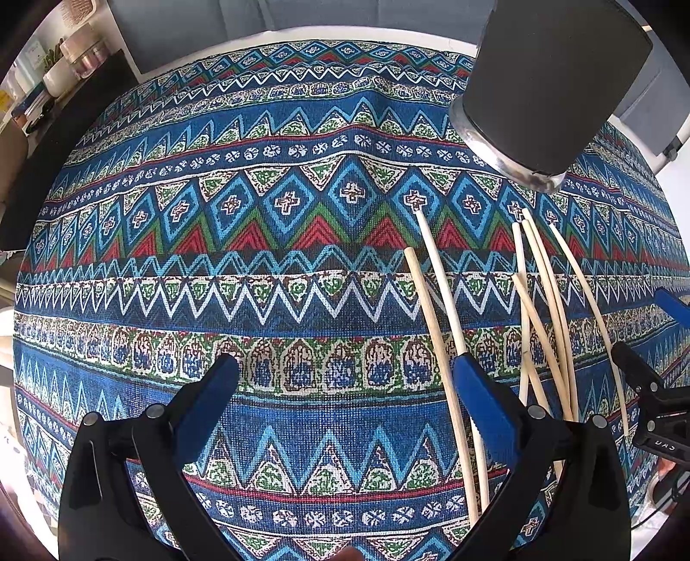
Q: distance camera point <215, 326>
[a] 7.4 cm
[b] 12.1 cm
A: b
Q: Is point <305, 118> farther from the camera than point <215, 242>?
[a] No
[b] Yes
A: b
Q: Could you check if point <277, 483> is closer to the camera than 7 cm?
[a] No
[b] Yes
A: a
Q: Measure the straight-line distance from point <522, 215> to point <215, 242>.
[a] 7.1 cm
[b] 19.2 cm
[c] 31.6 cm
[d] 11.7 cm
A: b
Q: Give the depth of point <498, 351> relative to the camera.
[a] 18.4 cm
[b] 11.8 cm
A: b
